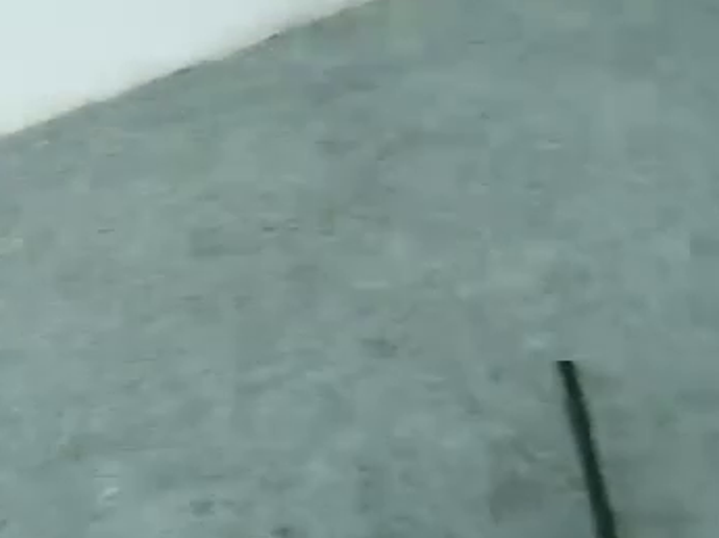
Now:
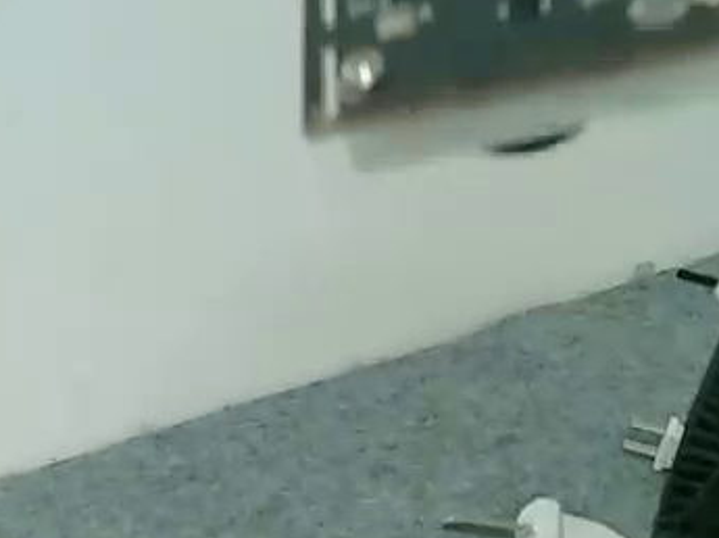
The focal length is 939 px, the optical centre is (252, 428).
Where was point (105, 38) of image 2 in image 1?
out of view
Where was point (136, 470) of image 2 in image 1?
[289, 75]
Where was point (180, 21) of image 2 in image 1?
out of view
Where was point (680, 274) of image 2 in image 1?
out of view
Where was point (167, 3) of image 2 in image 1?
out of view
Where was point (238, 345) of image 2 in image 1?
out of view
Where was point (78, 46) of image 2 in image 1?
out of view
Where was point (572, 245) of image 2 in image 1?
out of view
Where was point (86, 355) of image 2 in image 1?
out of view
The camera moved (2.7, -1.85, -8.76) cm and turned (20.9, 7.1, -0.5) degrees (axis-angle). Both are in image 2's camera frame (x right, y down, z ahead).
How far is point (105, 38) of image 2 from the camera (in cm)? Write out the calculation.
Match in image 1: out of view, so can't triangulate
Depth: about 39.7 cm
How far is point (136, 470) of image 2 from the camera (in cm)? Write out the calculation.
Match in image 1: (289, 75)
Lens distortion: small
With the camera's turn undone = (289, 75) rotated by (-20.9, -7.1, 0.5) degrees = (174, 433)
Disparity in x = 174 - 136 = 38 px
Pixels from centre = 174 - 252 = -78 px
Depth = (focal length * move right - pixels from centre * move ahead) / disparity = (939 * 2.7 - (-78) * (-8.76)) / 38 = (2535.3 - 683.28) / 38 = 1852.02 / 38 = 48.7 cm
